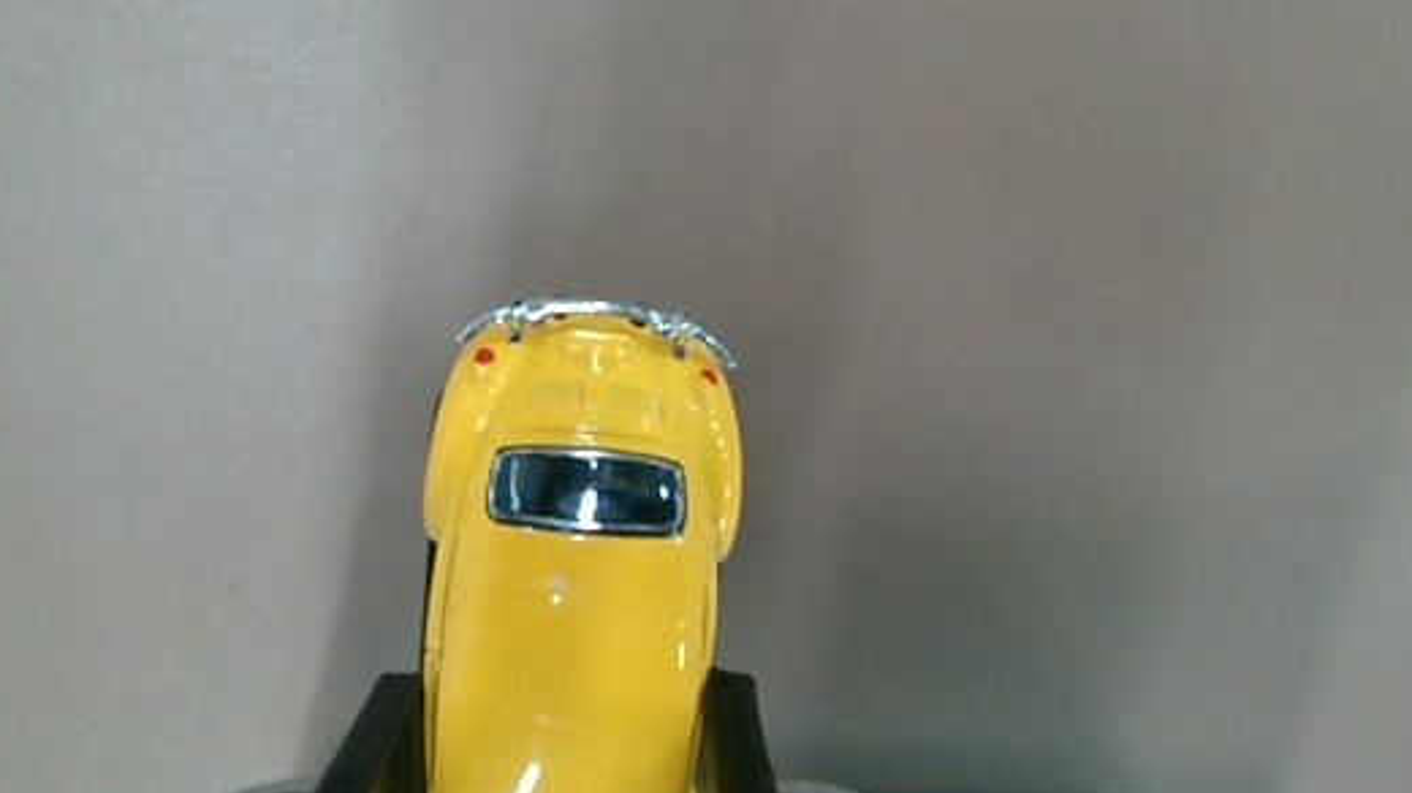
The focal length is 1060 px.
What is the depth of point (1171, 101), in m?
0.323
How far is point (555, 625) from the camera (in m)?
0.144
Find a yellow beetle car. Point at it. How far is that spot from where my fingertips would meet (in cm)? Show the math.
Where the fingertips would meet: at (561, 732), depth ≈ 16.4 cm
Yellow beetle car: at (585, 438), depth ≈ 14.8 cm
Forward = object depth - fingertip depth = 14.8 - 16.4 = -1.6 cm
Right of the fingertips ≈ 0.4 cm
Down from the fingertips ≈ -4.8 cm
Total distance = sqrt(forward^2 + right^2 + down^2) = sqrt((-1.6)^2 + 0.4^2 + (-4.8)^2) = 5.1 cm
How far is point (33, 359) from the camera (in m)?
0.278
